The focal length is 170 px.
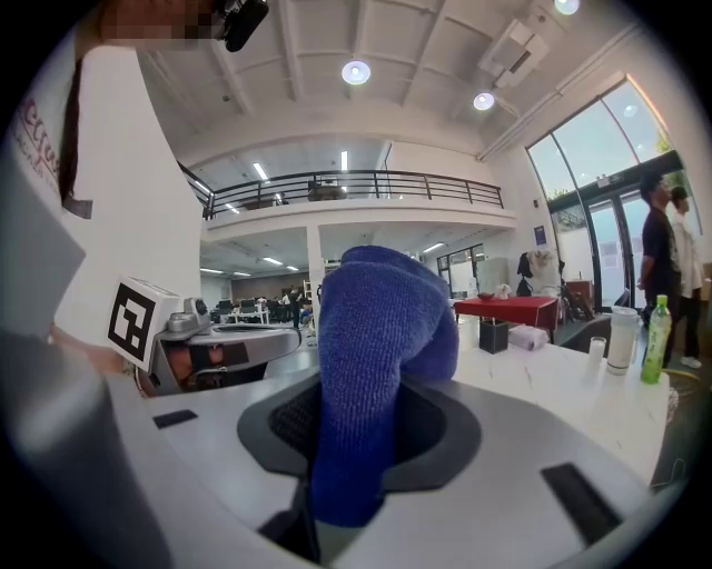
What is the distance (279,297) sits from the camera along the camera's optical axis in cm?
774.7

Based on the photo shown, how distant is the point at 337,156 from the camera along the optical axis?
508.2cm

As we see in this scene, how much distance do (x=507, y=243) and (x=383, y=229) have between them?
151.08 inches

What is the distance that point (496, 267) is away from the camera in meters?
4.136

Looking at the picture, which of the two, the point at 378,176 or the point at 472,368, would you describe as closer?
the point at 472,368

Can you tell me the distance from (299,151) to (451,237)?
20.052 ft

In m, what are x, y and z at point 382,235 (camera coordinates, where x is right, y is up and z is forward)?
(0.682, 1.542, 5.062)

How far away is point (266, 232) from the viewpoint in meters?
3.150

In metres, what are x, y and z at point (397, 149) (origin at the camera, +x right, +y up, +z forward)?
(1.020, 3.685, 3.784)

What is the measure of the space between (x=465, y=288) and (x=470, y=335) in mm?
4414

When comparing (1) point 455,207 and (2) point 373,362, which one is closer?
(2) point 373,362

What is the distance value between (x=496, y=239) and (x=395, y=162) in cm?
390.7

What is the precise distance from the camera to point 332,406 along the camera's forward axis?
80 millimetres

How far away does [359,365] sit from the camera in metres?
0.078

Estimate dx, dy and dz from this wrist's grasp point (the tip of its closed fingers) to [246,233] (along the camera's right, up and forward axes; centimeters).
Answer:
(-235.9, 111.1, 292.0)

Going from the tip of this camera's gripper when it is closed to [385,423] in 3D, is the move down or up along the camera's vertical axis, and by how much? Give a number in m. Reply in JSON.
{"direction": "down", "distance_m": 0.026}

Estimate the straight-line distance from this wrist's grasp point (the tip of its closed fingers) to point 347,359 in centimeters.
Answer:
3.0

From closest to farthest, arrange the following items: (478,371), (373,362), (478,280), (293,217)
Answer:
(373,362) < (478,371) < (293,217) < (478,280)

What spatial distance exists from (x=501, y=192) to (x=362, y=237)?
459.3 cm

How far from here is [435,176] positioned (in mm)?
3634

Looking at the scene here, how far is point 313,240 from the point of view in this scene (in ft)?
10.364

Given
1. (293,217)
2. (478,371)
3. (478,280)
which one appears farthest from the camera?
(478,280)

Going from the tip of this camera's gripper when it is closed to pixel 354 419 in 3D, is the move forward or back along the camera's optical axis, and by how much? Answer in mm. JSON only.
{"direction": "back", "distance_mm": 31}

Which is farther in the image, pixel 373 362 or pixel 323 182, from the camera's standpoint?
pixel 323 182

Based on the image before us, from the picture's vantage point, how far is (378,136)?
11.652 ft

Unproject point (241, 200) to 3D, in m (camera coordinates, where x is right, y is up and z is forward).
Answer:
(-2.780, 1.982, 3.228)

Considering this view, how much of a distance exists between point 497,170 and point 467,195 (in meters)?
1.720
